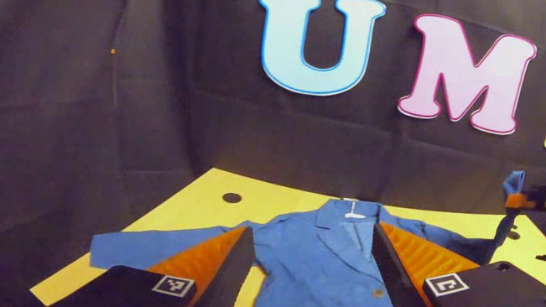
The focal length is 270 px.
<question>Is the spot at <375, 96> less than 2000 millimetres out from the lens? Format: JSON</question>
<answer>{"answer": true}</answer>
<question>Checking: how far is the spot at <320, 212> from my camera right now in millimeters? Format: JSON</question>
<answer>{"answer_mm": 764}</answer>
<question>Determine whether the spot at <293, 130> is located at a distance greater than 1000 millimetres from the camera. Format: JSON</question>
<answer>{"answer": false}</answer>
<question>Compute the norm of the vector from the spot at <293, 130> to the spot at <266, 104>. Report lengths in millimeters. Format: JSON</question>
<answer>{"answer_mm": 117}</answer>
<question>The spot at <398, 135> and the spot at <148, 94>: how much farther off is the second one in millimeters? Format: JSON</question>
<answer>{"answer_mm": 123}</answer>
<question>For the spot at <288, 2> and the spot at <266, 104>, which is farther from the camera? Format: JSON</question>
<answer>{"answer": "spot at <266, 104>"}</answer>
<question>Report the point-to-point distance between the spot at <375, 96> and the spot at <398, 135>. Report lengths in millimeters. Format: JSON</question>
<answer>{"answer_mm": 146}</answer>
